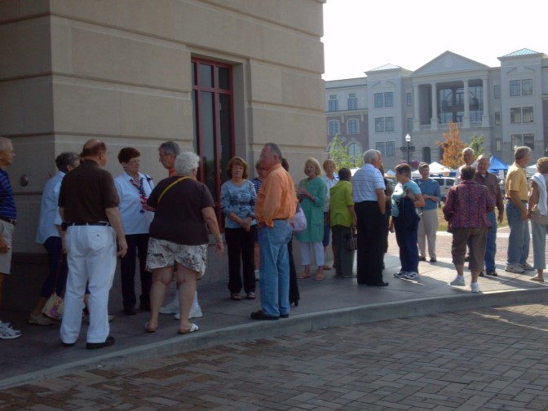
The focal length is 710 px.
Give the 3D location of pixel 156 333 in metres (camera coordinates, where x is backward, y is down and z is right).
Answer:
(-7.34, 1.32, -1.20)

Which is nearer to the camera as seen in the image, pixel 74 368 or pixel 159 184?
pixel 74 368

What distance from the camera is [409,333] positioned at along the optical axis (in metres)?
8.01

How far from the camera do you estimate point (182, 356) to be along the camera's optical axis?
683cm

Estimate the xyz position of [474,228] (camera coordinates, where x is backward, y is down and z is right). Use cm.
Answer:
(-973, 32, 274)

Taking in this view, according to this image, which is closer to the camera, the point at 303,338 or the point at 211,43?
the point at 303,338

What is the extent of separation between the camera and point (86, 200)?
661cm

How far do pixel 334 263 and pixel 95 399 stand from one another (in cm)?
685

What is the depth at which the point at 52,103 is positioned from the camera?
8113mm

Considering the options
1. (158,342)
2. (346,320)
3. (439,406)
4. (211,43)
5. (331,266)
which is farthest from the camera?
(331,266)

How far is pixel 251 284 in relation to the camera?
30.6 ft

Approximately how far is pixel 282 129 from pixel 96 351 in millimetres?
6454

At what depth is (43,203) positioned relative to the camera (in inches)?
307

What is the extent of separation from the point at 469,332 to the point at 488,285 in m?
2.59

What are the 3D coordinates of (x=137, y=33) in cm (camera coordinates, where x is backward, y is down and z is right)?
(-936, -224, -178)

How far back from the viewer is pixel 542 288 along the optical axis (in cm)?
1003

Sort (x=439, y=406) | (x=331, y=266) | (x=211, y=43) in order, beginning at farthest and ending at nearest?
1. (x=331, y=266)
2. (x=211, y=43)
3. (x=439, y=406)

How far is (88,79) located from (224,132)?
3.12 metres

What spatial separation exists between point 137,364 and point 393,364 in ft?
7.65

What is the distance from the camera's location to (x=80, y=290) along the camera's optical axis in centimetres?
675

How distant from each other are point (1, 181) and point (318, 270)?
5.63 metres

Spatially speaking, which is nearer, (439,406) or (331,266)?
(439,406)

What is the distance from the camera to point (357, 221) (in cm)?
1050
